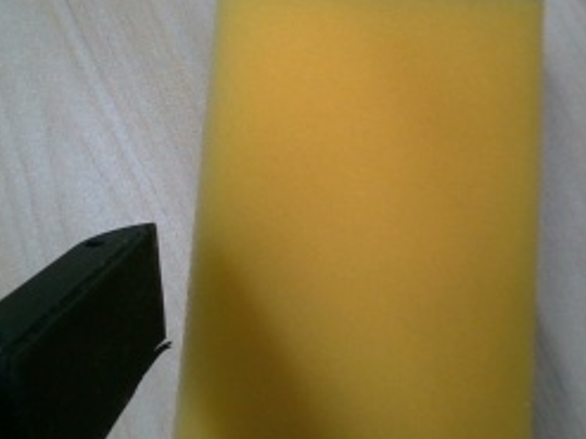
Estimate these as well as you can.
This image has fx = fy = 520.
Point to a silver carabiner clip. I can't see the silver carabiner clip here.
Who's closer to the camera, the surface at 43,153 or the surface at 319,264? That would be the surface at 319,264.
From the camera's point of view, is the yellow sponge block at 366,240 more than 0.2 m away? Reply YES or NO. NO.
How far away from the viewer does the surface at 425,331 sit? 0.099 m from the camera.
